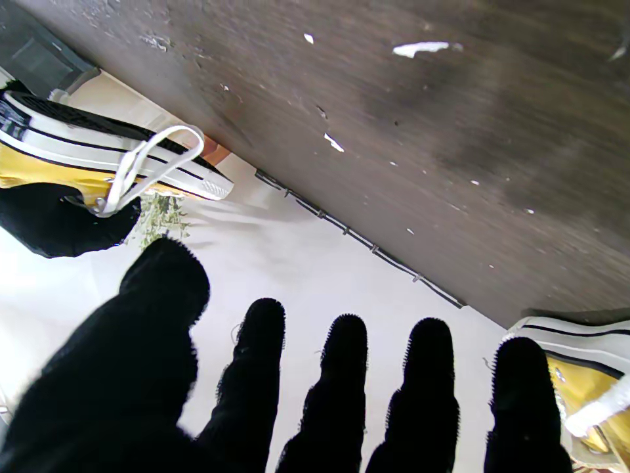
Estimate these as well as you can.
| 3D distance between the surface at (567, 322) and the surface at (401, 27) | 23.1 cm |
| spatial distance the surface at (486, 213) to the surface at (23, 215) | 37.2 cm |
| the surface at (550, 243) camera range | 16.6 cm |
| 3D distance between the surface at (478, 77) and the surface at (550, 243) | 10.2 cm |
